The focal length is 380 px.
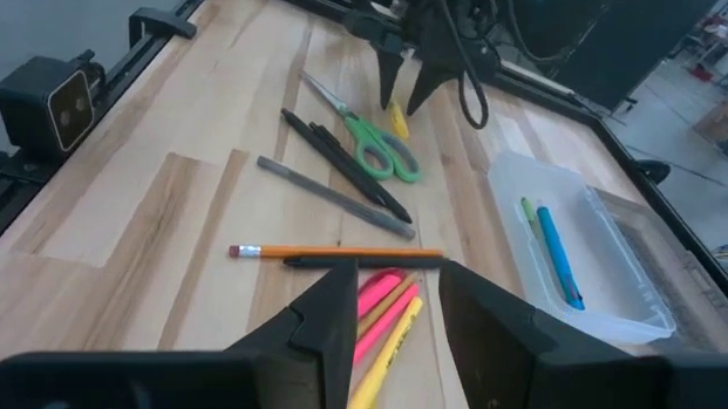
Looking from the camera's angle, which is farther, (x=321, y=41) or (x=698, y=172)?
(x=698, y=172)

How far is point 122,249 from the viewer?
22.9cm

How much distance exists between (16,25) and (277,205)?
1.743 meters

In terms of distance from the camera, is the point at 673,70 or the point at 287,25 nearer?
the point at 287,25

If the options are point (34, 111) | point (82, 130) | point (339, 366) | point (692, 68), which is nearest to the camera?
point (339, 366)

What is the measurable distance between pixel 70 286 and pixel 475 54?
387 mm

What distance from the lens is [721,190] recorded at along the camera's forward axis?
361.9 cm

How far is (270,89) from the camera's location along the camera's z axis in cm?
40.7

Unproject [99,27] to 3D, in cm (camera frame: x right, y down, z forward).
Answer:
(-102.3, -68.3, 146.3)

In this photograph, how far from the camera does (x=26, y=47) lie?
1394 mm

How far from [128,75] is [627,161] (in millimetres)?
751

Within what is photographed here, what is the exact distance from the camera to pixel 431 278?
0.312 meters

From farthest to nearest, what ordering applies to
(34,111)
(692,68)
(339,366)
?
(692,68), (34,111), (339,366)

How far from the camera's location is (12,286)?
0.634ft

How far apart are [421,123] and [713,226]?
3692 millimetres

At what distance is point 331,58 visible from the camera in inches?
20.36

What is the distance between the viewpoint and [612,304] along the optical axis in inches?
14.89

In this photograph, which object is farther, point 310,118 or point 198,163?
point 310,118

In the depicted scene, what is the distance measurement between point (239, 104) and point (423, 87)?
8.74 inches

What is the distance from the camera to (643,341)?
325mm

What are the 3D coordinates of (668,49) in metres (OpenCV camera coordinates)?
(2.709, -1.375, 3.368)

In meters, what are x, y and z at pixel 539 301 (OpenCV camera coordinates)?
(0.150, 0.083, 0.323)

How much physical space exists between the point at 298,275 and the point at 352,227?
70 mm
